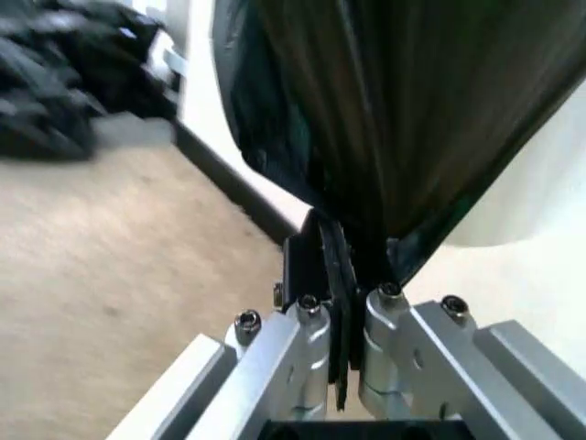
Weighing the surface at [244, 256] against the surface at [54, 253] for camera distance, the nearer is the surface at [54, 253].
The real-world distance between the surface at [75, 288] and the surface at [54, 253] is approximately 6cm.
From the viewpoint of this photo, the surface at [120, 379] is 32cm away.
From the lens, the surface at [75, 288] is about 37cm away.
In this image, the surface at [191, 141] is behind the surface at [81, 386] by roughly 39cm.
